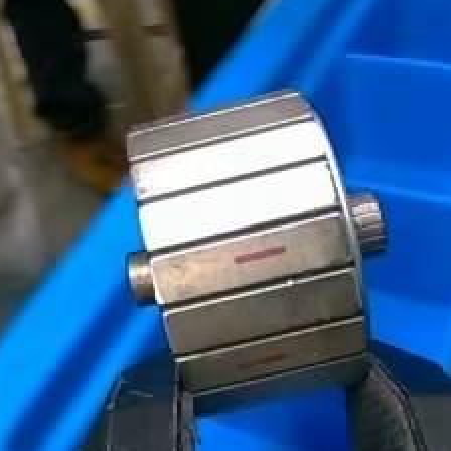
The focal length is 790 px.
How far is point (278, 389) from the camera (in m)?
0.09
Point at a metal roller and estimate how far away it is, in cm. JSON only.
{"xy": [254, 232], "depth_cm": 8.8}
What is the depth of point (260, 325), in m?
0.09
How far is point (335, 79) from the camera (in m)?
0.21
